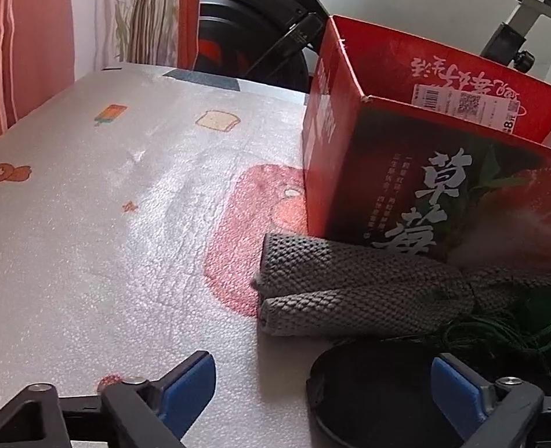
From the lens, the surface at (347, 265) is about 253mm away.
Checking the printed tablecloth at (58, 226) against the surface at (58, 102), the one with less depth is the printed tablecloth at (58, 226).
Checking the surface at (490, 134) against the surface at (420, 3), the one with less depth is the surface at (490, 134).
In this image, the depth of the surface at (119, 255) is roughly 281mm.
